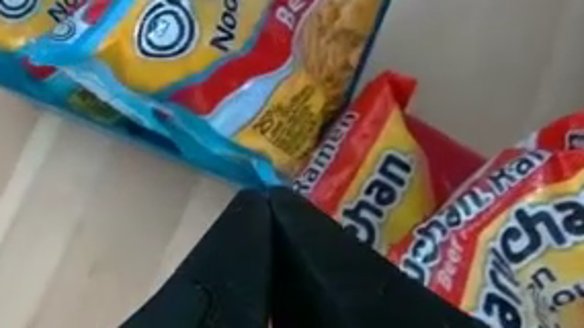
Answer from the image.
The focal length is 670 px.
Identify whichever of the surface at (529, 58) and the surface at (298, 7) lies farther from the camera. surface at (529, 58)
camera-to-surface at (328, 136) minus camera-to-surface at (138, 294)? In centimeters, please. -7.1
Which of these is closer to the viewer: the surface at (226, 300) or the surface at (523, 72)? surface at (226, 300)
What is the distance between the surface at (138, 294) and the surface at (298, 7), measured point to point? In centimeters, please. 16.7
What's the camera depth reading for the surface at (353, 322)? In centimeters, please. 6.7
